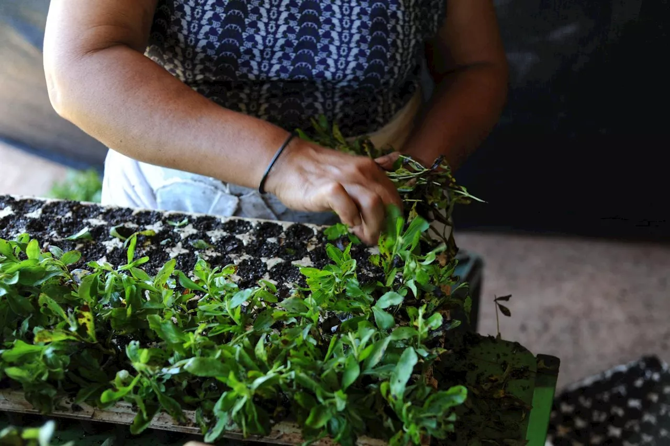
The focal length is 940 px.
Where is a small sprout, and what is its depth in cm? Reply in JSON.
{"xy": [502, 310], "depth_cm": 88.1}
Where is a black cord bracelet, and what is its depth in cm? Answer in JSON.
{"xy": [274, 161], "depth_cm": 86.1}
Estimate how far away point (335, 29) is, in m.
0.977
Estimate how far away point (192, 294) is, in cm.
76.0
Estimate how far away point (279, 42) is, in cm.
97.6
